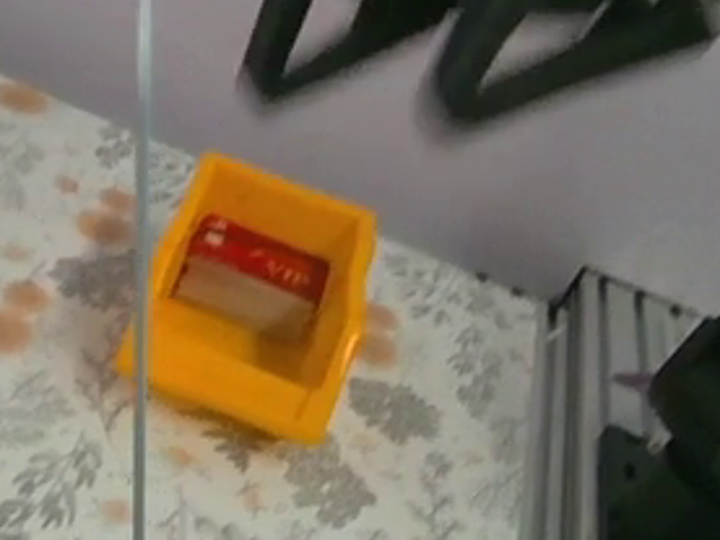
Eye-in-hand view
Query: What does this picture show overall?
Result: An orange-yellow plastic bin with a red and pale box inside sits on a floral-patterned surface, with dark objects and a grey slatted structure near the edges.
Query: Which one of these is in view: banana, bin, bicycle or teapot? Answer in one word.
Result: Bin
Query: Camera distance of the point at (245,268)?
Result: 71.2 cm.
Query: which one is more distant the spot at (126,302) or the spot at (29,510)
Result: The spot at (126,302).
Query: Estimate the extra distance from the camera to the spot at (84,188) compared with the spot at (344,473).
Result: 13.7 cm.
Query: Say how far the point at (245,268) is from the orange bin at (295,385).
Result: 11.4 cm.
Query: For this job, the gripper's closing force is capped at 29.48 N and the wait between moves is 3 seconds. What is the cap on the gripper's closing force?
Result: The closing force is capped at 29.48 N.
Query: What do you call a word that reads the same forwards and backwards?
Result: A palindrome
